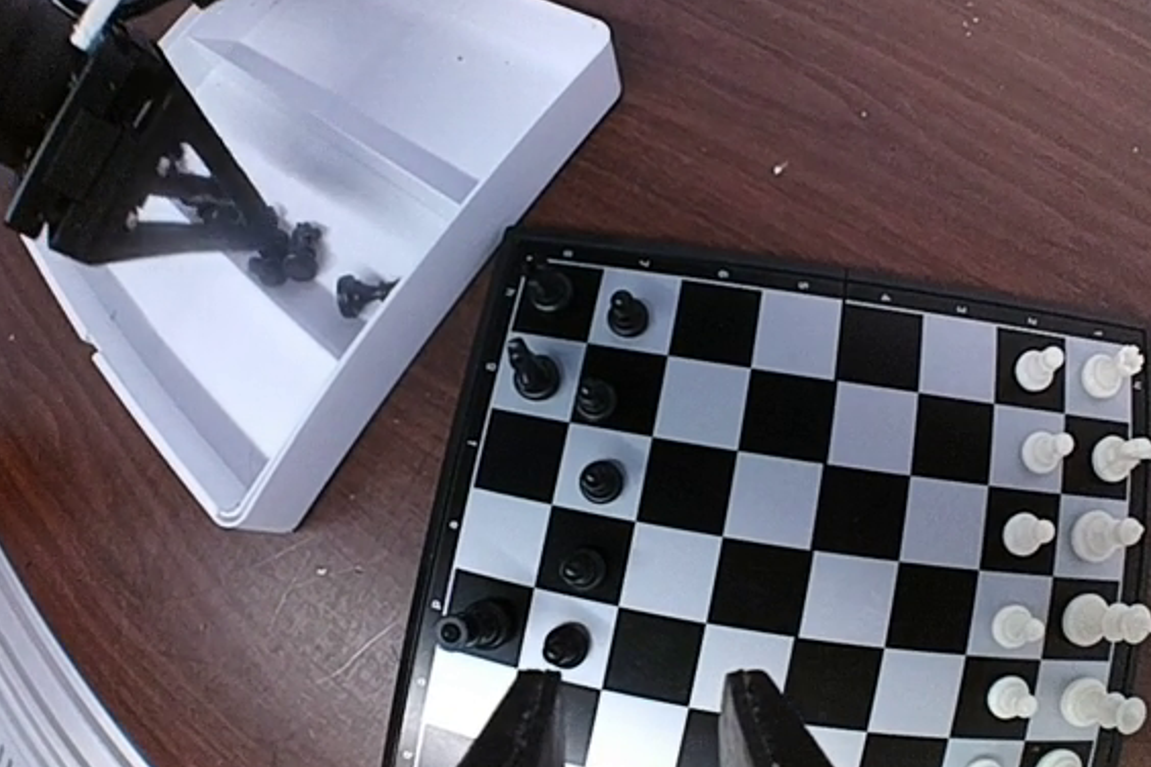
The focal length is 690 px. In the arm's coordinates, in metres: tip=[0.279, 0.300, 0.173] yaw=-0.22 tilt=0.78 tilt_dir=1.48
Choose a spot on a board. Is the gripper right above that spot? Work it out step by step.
Board: at (817, 427)
Where the gripper would land: (693, 637)
Gap right in the picture: about 0.048 m
Gap up in the picture: about 0.073 m
Picture right, in the arm's axes = (cos(yaw), sin(yaw)) = (cos(-0.22), sin(-0.22)) = (0.976, -0.218)
Picture up, in the arm's axes = (-sin(yaw), cos(yaw)) = (0.218, 0.976)
Move = gap right * picture right + gap up * picture up = 0.048 * (0.976, -0.218) + 0.073 * (0.218, 0.976) = (0.063, 0.061) m
Goal = tip + move = (0.279, 0.300) + (0.063, 0.061) = (0.342, 0.361) m
Length of the move = sqrt(0.063^2 + 0.061^2) = 0.088 m
Lined up (within 0.02 m)? 0.088 >= 0.02, so no
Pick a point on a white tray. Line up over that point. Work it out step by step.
White tray: at (401, 96)
Where the gripper would land: (693, 637)
Gap right in the picture: about -0.141 m
Gap up in the picture: about 0.258 m
Picture right, in the arm's axes = (cos(yaw), sin(yaw)) = (cos(-0.22), sin(-0.22)) = (0.976, -0.218)
Picture up, in the arm's axes = (-sin(yaw), cos(yaw)) = (0.218, 0.976)
Move = gap right * picture right + gap up * picture up = -0.141 * (0.976, -0.218) + 0.258 * (0.218, 0.976) = (-0.081, 0.283) m
Goal = tip + move = (0.279, 0.300) + (-0.081, 0.283) = (0.198, 0.583) m
Length of the move = sqrt((-0.081)^2 + 0.283^2) = 0.294 m
Lined up before moving (within 0.02 m)? 0.294 >= 0.02, so no
